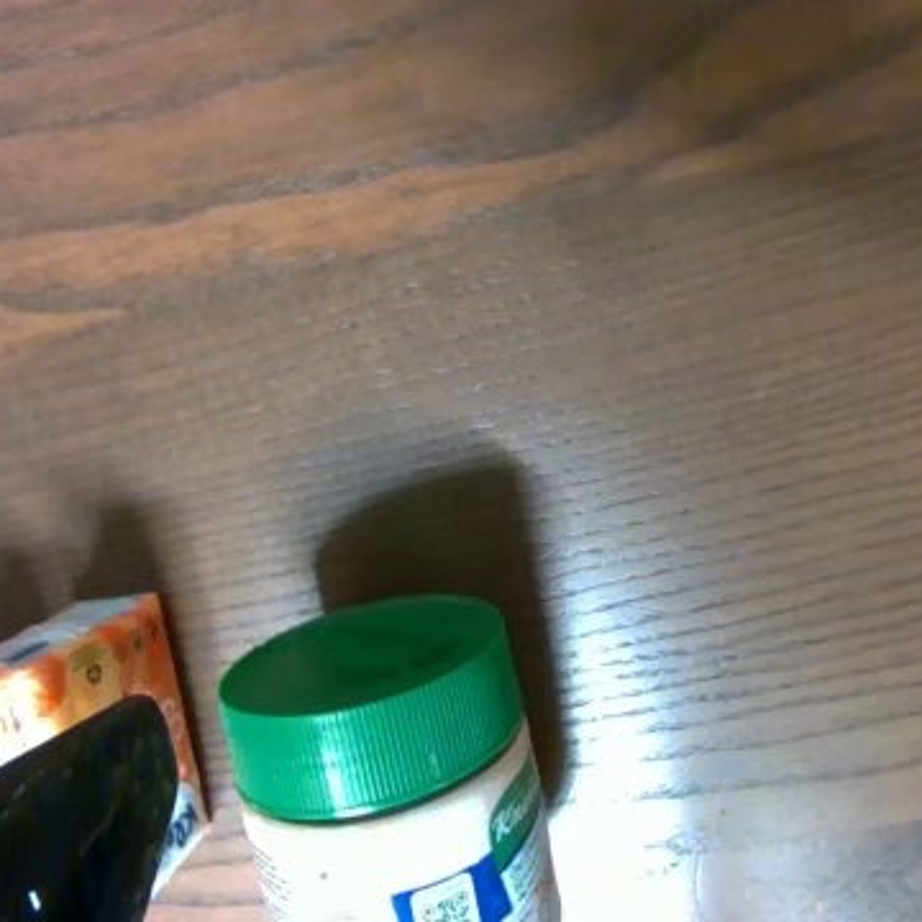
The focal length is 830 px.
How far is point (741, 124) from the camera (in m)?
0.197
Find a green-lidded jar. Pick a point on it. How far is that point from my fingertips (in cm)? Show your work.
Where the fingertips would meet: pixel (572, 762), depth ≈ 9.5 cm
Green-lidded jar: pixel (372, 713), depth ≈ 15.8 cm
Forward = object depth - fingertip depth = 15.8 - 9.5 = 6.3 cm
Right of the fingertips ≈ -3.8 cm
Down from the fingertips ≈ 1.4 cm
Straight-line distance = √(forward² + right² + down²) = √(6.3² + (-3.8)² + 1.4²) = 7.5 cm
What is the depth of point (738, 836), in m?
0.230
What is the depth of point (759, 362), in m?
0.207
